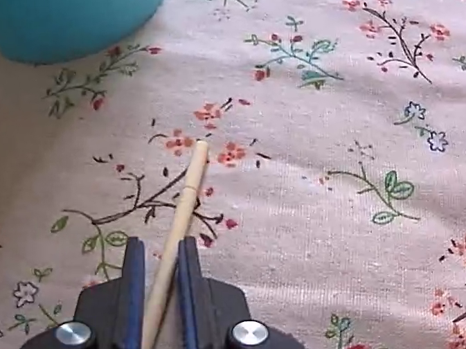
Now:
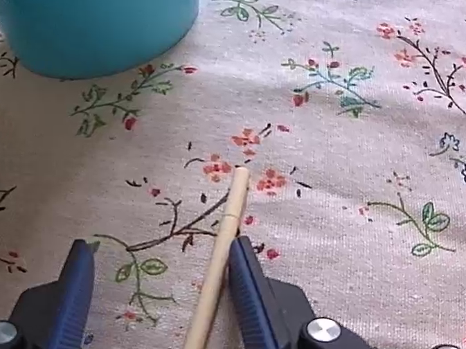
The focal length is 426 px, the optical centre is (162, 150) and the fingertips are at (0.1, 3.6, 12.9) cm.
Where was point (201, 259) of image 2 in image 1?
[162, 230]
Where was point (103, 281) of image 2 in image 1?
[70, 253]
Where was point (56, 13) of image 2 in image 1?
[23, 2]
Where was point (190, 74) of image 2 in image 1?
[154, 54]
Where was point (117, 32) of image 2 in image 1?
[83, 17]
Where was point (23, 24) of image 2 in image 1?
out of view
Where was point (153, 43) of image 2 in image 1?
[119, 26]
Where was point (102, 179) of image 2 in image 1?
[71, 157]
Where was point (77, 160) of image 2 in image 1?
[48, 141]
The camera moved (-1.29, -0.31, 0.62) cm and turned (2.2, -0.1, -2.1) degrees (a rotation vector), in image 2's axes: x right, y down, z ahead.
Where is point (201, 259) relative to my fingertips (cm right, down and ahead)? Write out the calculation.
Match in image 1: (162, 230)
Lens distortion: small
With the camera's turn undone = (162, 230) rotated by (-2.2, 0.1, 2.1) degrees = (159, 247)
Parallax in x = 159 - 201 = -42 px
Pixels from centre = 159 - 162 = -3 px
Depth = (focal length * move right - pixels from centre * move ahead) / parallax = (426 * (-1.29) - (-3) * 0.62) / (-42) = (-549.54 - (-1.86)) / (-42) = -547.68 / (-42) = 13.0 cm
Right of the camera = (x - centre x) * depth / focal length = (201 - 162) * 13.0 / 426 = 1.2 cm
Down from the camera = (y - centre y) * depth / focal length = (259 - 150) * 13.0 / 426 = 3.3 cm
Offset = (right, down, depth) - fingertips = (1.2, 3.3, 13.0) - (0.1, 3.6, 12.9) = (1.1, -0.3, 0.1) cm
Between the fingers? yes
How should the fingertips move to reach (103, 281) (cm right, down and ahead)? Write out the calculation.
Match in image 1: (70, 253)
Lens distortion: small
With the camera's turn undone = (70, 253) rotated by (-2.2, 0.1, 2.1) degrees = (66, 267)
Parallax in x = 66 - 103 = -37 px
Pixels from centre = 66 - 162 = -96 px
Depth = (focal length * move right - pixels from centre * move ahead) / parallax = (426 * (-1.29) - (-96) * 0.62) / (-37) = (-549.54 - (-59.52)) / (-37) = -490.02 / (-37) = 13.2 cm
Right of the camera: about -1.9 cm
Down from the camera: about 4.2 cm
Offset = (right, down, depth) - fingertips = (-1.9, 4.2, 13.2) - (0.1, 3.6, 12.9) = (-2.0, 0.6, 0.3) cm
Between the fingers? maybe
